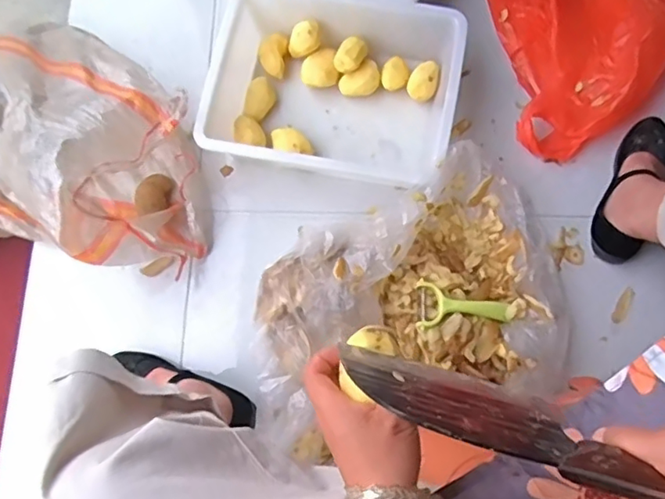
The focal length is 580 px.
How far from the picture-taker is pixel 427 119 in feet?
2.923

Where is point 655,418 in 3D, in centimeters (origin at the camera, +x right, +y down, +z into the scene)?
(24.6, 12.8, 44.2)

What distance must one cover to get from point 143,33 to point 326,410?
83.5 centimetres

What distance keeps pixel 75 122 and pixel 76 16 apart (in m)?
0.356

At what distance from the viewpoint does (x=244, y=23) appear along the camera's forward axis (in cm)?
87.2

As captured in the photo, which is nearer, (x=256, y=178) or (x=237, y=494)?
(x=237, y=494)

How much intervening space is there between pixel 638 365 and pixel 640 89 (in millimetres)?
493

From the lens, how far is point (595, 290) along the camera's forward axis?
0.830 meters

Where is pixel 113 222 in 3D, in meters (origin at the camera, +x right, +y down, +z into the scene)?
(-0.296, -0.036, 0.783)

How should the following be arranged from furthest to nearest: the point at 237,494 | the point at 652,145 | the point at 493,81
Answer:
the point at 493,81
the point at 652,145
the point at 237,494

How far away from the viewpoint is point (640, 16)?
834 millimetres

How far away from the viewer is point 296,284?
766 millimetres

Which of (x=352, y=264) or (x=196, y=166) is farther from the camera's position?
(x=196, y=166)

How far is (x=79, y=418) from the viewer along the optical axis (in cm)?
48.6

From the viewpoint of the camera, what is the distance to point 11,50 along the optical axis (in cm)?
84.1

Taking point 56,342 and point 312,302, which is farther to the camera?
point 56,342

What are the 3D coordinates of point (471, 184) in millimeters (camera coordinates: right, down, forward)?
(195, -92, 817)

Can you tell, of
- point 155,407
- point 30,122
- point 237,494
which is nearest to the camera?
point 237,494

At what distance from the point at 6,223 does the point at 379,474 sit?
0.714 metres

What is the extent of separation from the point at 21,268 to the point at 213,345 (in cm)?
36.2

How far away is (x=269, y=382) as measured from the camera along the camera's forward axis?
0.759 meters

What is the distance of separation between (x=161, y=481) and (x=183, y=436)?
0.047m

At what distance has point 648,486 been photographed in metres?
0.316
